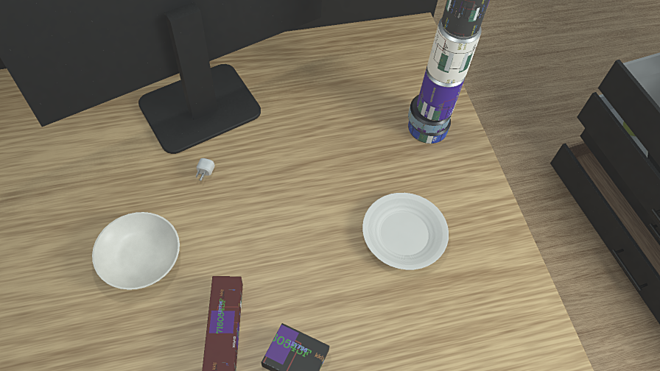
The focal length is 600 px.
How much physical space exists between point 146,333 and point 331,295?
32.0 centimetres

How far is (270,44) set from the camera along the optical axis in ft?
4.49

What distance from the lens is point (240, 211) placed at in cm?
113.9

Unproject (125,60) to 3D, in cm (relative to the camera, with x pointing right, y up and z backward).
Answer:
(-36.0, 22.0, -105.1)

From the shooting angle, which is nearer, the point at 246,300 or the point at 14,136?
the point at 246,300

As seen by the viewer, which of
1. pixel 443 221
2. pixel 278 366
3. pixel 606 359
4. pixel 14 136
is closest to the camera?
pixel 278 366

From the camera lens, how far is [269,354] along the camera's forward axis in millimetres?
972

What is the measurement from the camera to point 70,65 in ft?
3.27

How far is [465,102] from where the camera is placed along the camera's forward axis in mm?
1308

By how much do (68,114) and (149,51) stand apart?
0.610 ft

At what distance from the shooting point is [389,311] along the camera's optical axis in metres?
1.05

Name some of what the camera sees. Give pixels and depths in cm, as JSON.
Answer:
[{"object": "bowl", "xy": [135, 250], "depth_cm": 108.2}, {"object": "monitor", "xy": [140, 52], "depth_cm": 105.5}, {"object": "plug", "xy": [205, 168], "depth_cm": 115.5}, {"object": "plate", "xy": [405, 231], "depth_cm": 113.0}]

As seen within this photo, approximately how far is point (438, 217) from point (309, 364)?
37.2cm

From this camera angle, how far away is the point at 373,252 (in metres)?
1.09

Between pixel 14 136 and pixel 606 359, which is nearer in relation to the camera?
pixel 14 136

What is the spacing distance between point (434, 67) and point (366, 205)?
29.0cm

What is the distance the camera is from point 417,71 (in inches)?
53.07

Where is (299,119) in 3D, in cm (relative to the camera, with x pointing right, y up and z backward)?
(-6.5, 13.9, -126.1)
